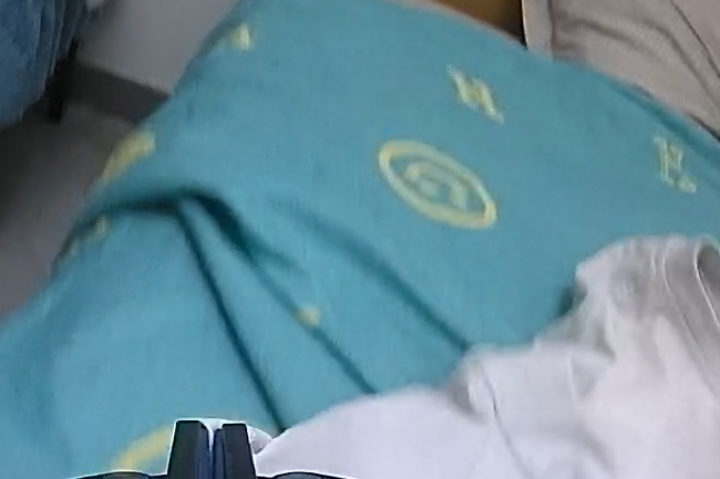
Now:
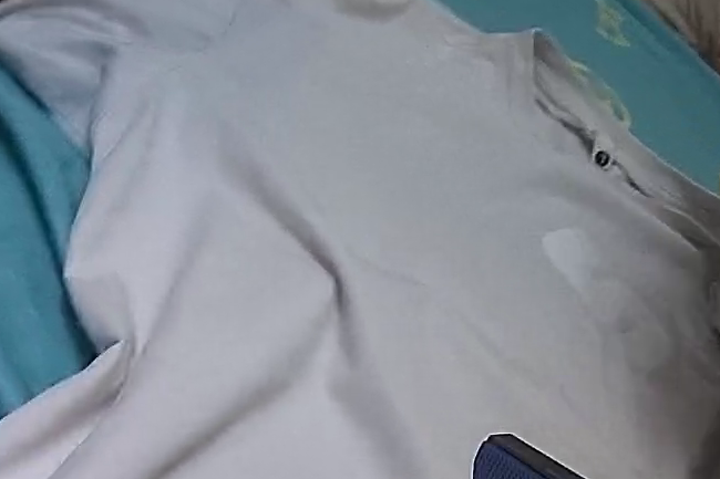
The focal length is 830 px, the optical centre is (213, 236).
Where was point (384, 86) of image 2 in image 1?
[518, 416]
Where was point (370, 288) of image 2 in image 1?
out of view
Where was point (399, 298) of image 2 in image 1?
out of view
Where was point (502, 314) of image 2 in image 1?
out of view
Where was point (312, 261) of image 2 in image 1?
out of view
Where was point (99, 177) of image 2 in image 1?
out of view
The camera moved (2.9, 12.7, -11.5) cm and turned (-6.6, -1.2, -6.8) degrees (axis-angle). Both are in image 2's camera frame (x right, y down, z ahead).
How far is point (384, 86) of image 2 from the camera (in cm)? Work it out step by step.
In image 1: (518, 416)
Lens distortion: too large to triangulate
Estimated depth: about 42.1 cm
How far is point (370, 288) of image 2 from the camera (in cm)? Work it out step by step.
In image 1: out of view, so can't triangulate
Estimated depth: about 29.8 cm
